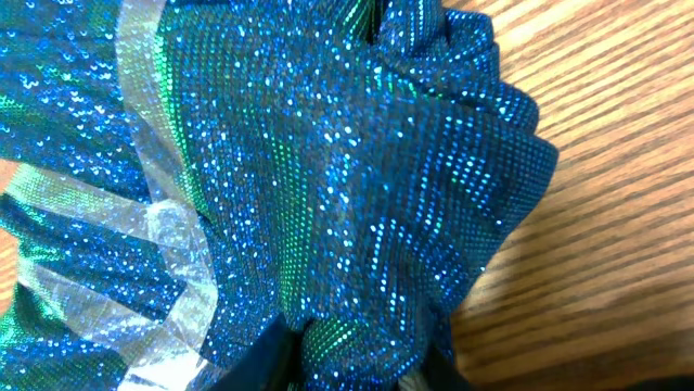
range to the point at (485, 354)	10 cm
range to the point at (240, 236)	12 cm
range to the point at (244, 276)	12 cm
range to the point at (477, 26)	10 cm
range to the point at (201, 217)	13 cm
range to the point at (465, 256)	9 cm
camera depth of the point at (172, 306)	13 cm
